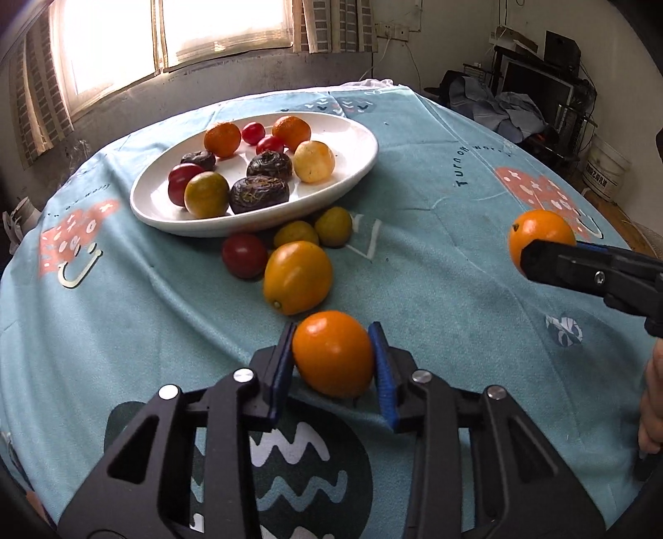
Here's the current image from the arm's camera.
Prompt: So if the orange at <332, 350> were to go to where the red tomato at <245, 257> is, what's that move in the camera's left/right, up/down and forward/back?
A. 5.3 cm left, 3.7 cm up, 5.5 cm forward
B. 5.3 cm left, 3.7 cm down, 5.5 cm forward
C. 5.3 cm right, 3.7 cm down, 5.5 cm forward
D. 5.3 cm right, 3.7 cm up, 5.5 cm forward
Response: A

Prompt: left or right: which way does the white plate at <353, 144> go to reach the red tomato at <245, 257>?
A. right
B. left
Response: B

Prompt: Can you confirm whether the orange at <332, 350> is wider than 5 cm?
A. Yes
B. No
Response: B

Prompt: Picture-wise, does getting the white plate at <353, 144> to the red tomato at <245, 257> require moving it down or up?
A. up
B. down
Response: B

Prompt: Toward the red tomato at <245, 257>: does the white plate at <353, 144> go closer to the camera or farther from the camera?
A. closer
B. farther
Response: A

